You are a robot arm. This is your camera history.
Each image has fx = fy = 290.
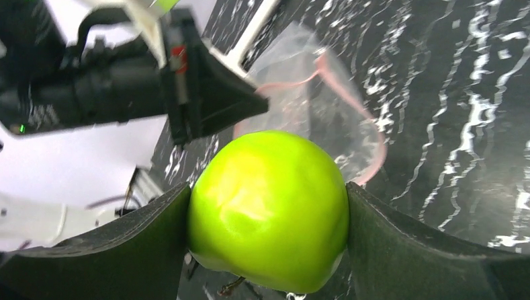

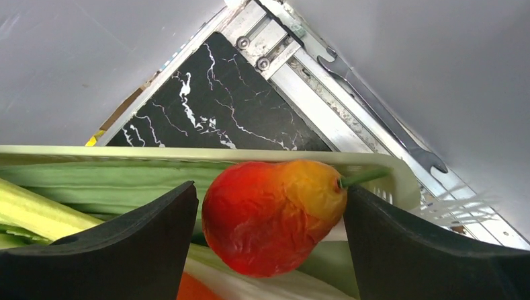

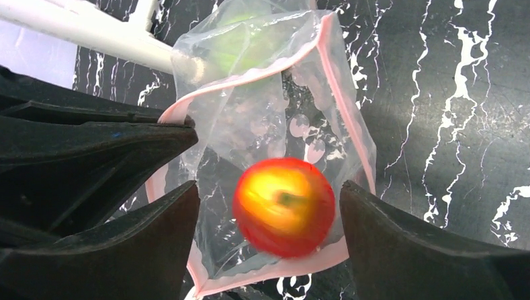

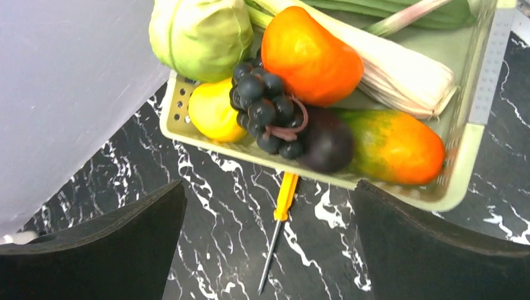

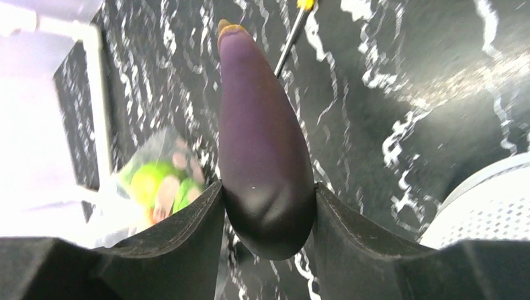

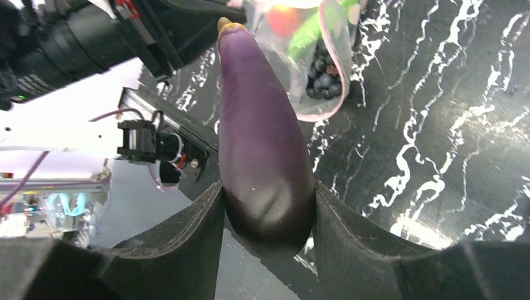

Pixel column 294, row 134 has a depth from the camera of 13.9 centimeters.
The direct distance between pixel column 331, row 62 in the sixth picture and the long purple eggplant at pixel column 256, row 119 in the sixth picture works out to 25.8 centimeters.
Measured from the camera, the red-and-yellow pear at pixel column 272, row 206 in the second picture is 11.9 centimeters away.
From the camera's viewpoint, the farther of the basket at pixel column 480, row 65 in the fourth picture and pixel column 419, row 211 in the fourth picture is the basket at pixel column 480, row 65 in the fourth picture.
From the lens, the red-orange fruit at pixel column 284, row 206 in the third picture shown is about 14.3 centimeters away.
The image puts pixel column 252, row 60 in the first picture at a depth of 60.8 centimeters.
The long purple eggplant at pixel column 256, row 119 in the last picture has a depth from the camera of 14.0 centimeters.
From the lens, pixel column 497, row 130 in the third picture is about 23.9 centimeters away.
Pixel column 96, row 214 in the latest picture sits 90.9 centimeters from the camera.
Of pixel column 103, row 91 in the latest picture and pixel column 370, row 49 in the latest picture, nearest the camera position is pixel column 370, row 49 in the latest picture.
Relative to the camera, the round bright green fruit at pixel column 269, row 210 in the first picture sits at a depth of 10.8 centimeters.
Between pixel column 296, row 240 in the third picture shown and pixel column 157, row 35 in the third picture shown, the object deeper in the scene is pixel column 157, row 35 in the third picture shown.
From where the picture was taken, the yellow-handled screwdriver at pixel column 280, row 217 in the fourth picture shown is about 32.7 centimeters away.
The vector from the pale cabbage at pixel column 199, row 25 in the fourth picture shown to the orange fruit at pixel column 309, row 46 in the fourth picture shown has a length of 9.6 centimeters.
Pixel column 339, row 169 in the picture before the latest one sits 31.3 centimeters from the camera.
